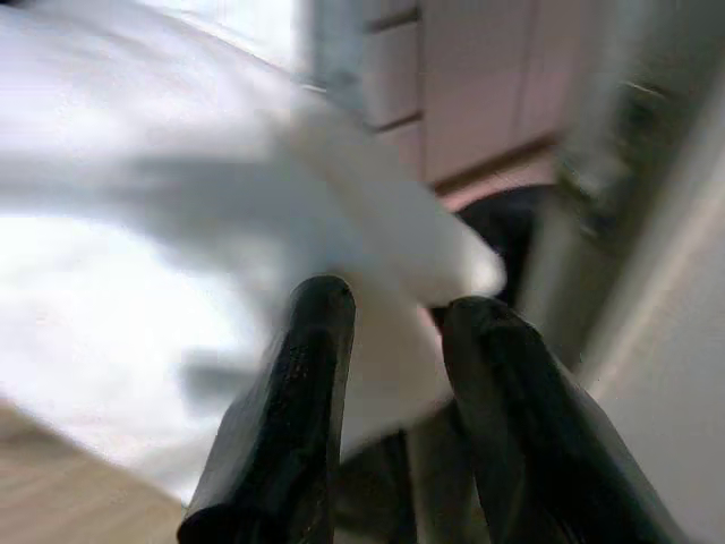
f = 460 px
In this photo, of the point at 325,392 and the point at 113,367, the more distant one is the point at 113,367.
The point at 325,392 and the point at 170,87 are 8.7 cm apart.
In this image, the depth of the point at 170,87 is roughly 11.1 cm.
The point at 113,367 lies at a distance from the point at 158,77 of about 7.0 cm.
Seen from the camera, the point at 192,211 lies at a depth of 10.4 cm.
